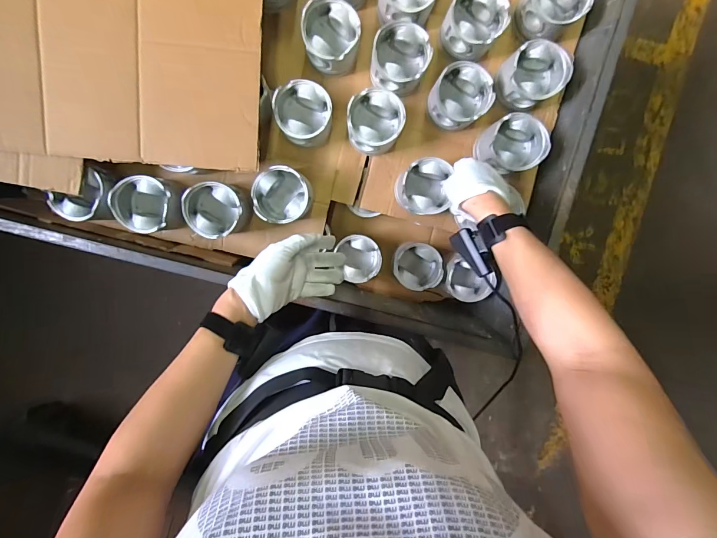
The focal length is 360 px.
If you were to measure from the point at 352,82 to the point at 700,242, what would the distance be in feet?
5.39

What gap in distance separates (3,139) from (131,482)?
20.97 inches

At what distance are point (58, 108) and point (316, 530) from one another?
65.9cm

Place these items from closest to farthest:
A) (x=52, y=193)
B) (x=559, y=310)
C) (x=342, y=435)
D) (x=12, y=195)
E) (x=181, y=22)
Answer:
(x=342, y=435) → (x=559, y=310) → (x=181, y=22) → (x=52, y=193) → (x=12, y=195)

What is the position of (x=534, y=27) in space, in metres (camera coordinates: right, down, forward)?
(0.290, -0.399, 0.589)

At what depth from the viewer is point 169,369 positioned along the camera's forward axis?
38.3 cm

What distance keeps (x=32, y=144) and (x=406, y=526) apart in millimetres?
686

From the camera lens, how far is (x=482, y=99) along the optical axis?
1.988 ft

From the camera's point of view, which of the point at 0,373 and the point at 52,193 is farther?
the point at 0,373

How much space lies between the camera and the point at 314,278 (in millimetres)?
544

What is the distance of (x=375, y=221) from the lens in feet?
2.48

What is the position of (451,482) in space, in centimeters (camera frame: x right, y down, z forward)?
(5.6, 12.9, 22.7)

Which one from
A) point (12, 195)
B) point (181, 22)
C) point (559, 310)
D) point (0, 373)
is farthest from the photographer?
point (0, 373)

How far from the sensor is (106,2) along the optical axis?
0.52 m

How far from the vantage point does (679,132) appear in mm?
1405

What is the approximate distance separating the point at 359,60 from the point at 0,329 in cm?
153.6

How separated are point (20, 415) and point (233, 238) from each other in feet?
3.58

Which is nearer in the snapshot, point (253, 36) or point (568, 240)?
point (253, 36)

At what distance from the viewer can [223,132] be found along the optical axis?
553mm

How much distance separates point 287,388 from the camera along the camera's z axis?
0.39 m

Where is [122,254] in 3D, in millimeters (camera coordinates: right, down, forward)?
(-379, -24, 568)

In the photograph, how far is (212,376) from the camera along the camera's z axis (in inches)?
15.56

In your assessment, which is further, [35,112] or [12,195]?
[12,195]
